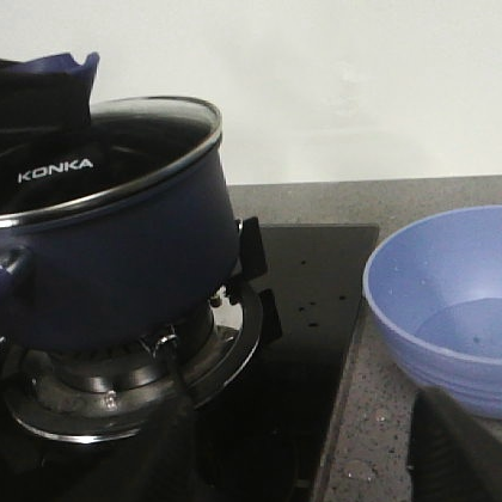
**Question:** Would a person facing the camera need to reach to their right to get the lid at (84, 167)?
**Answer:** yes

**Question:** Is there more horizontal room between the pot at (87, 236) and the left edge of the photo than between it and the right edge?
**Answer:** no

